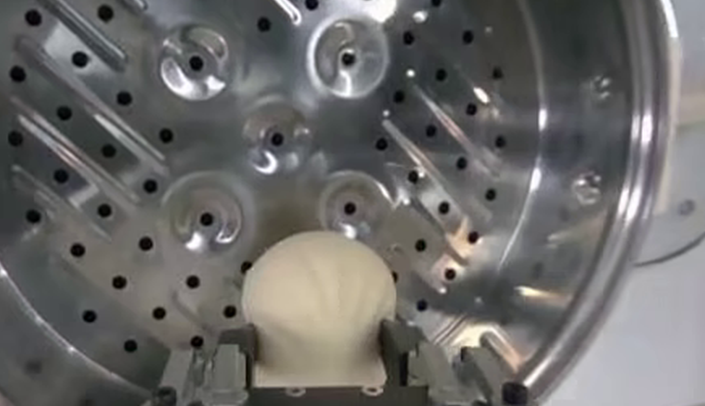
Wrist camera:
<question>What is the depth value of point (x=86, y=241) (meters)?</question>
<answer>0.24 m</answer>
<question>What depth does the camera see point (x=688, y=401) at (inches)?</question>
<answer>22 in</answer>
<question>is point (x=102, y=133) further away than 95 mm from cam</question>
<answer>yes</answer>
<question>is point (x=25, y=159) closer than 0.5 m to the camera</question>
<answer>yes</answer>
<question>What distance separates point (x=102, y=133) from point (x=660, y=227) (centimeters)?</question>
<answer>48 cm</answer>
